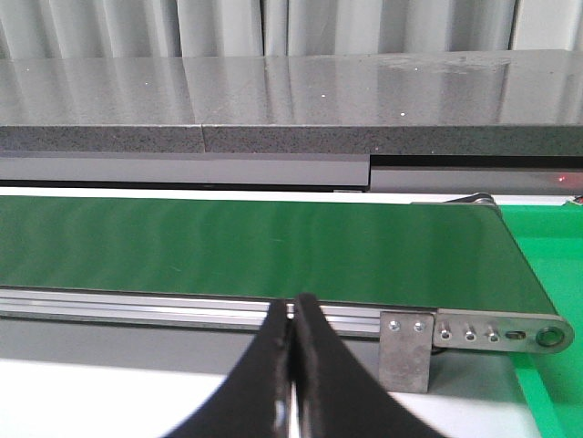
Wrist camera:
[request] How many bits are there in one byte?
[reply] Eight bits
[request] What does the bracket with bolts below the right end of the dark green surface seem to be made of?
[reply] Silvery metal
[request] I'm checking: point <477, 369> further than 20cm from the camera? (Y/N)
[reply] Y
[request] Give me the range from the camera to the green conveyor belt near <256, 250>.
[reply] The distance between the lens and the green conveyor belt near <256, 250> is 36.1cm.
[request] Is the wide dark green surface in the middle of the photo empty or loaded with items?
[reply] The dark green surface is empty.
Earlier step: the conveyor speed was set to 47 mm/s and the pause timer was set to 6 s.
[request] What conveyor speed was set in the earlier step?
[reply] The conveyor speed was set to 47 mm/s.
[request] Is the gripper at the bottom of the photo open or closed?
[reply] The gripper looks closed, with its dark fingertips together.
